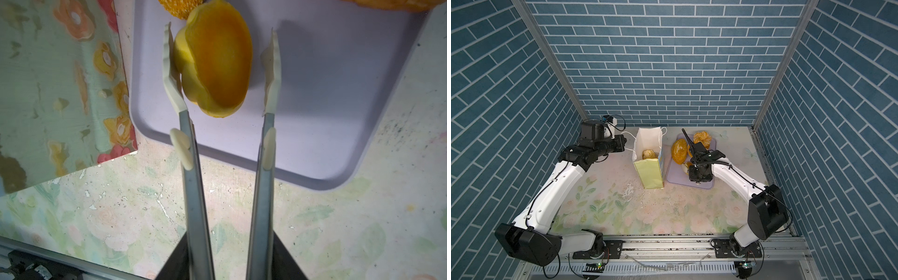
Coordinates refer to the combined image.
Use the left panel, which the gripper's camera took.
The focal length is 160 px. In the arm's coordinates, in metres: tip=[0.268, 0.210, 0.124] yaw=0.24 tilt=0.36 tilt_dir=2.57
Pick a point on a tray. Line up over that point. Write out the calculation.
Tray: at (338, 121)
Where the gripper would land: (246, 174)
Gap right in the picture ≈ 0.093 m
Gap up in the picture ≈ 0.060 m
Picture right, in the arm's axes = (cos(yaw), sin(yaw)) = (cos(0.24), sin(0.24)) = (0.971, 0.238)
Picture up, in the arm's axes = (-sin(yaw), cos(yaw)) = (-0.238, 0.971)
Move = gap right × picture right + gap up × picture up = 0.093 × (0.971, 0.238) + 0.060 × (-0.238, 0.971) = (0.076, 0.080) m
Goal = tip + move = (0.268, 0.210) + (0.076, 0.080) = (0.344, 0.290) m
Length of the move = √(0.076² + 0.080²) = 0.110 m
Lined up already (within 0.02 m)? 0.110 ≥ 0.02, so no
